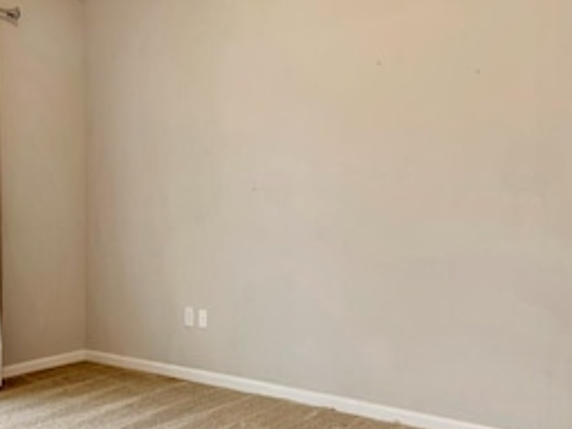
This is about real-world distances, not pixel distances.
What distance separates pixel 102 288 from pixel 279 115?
1852mm

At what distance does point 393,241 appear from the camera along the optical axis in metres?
3.18

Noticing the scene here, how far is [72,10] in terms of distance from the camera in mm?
4507

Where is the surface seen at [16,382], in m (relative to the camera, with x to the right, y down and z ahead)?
(-1.63, 1.03, 4.02)

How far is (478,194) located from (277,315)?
4.42ft

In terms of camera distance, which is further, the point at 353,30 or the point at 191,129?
the point at 191,129

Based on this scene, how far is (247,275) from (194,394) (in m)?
0.74

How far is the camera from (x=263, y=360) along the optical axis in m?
3.68

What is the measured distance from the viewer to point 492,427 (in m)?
2.87

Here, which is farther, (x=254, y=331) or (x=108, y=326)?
(x=108, y=326)

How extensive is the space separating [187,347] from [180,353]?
74 mm

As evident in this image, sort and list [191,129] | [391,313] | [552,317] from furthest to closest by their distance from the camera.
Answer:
1. [191,129]
2. [391,313]
3. [552,317]

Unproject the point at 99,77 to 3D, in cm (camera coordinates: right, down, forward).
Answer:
(-125, -93, 446)

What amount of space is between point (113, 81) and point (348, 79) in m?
1.83

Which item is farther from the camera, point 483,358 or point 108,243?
point 108,243

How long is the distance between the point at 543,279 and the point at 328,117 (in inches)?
53.5

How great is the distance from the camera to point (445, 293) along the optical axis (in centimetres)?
301

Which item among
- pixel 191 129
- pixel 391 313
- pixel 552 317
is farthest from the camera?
pixel 191 129

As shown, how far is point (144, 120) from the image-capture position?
422 cm

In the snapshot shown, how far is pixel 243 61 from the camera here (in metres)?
3.72

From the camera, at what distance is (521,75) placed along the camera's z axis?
278cm

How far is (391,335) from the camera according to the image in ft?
10.5

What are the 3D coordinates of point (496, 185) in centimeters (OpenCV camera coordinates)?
(95, -13, 285)
